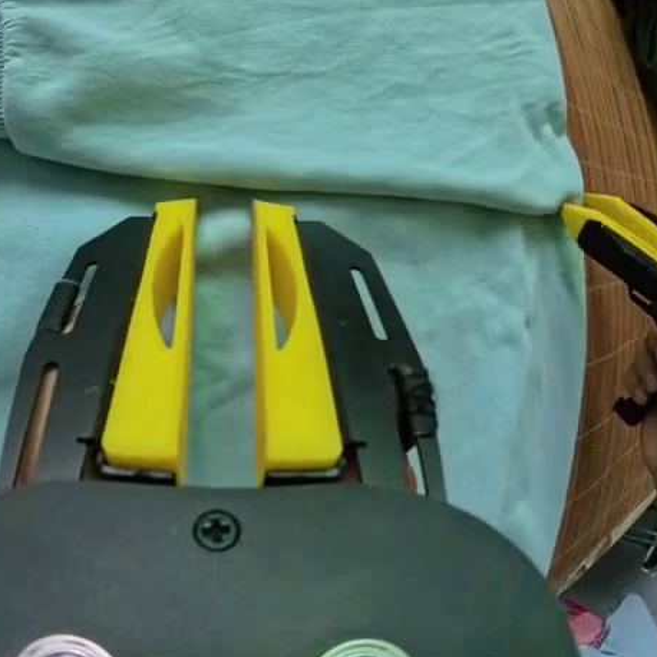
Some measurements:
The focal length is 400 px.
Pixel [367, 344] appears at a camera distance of 8.9 centimeters.
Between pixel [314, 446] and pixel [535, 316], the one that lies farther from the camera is pixel [535, 316].
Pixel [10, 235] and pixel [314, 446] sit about 13.5 centimeters from each other.
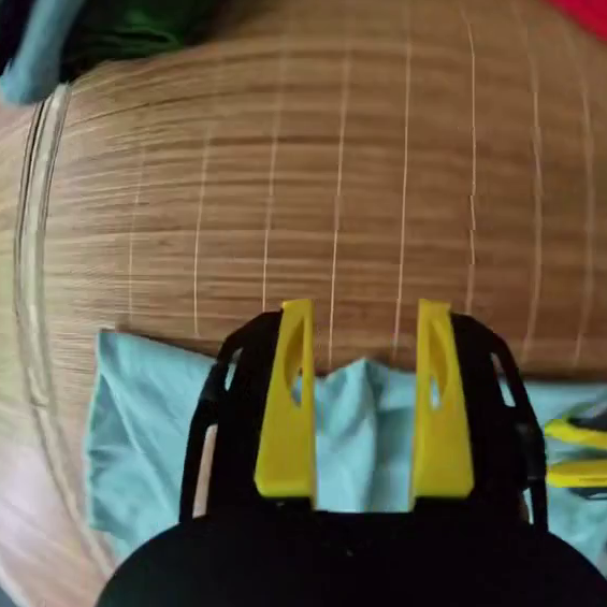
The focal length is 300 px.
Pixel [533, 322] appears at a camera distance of 21.5 centimeters.
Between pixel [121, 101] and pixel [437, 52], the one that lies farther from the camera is pixel [121, 101].
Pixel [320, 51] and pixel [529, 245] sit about 25.3 centimeters from each other.
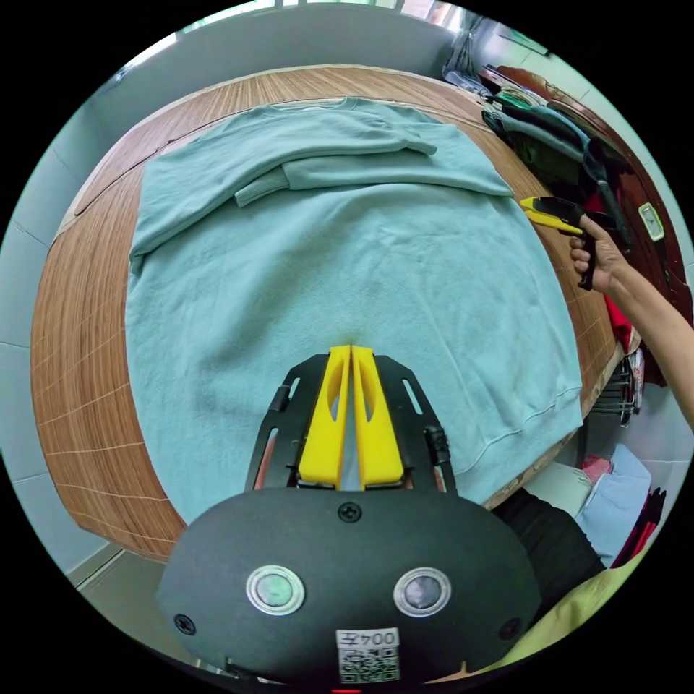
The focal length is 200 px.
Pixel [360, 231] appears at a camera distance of 17.5 centimeters.
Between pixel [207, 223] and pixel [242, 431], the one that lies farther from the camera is pixel [207, 223].
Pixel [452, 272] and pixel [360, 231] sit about 10.2 centimeters from each other.
